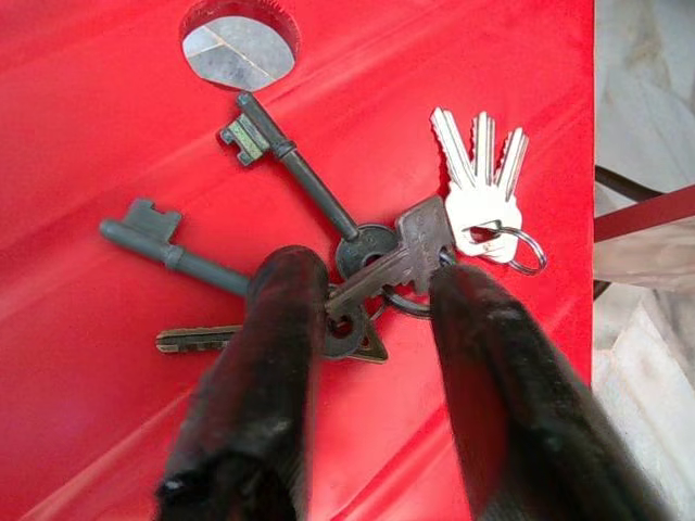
camera range to point 391,283 = 11.7 centimeters
camera range to point 111,316 = 9.9 centimeters
camera range to point 174,71 = 11.5 centimeters
